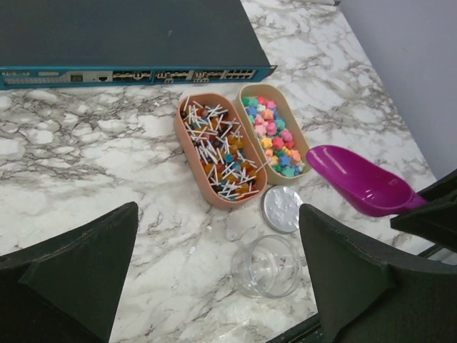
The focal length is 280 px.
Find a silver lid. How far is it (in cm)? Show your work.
Position in the image: (282, 209)
Endpoints: (277, 231), (284, 186)
Apparent size = sqrt((284 - 277)^2 + (231 - 186)^2) = 46 px
True size: about 8.1 cm
Depth = focal length * true size / apparent size = 280 * 8.1 / 46 = 49.3 cm
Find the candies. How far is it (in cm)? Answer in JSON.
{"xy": [275, 138], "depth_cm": 49.4}
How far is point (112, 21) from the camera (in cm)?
44.3
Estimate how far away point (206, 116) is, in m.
0.474
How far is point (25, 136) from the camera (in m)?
0.369
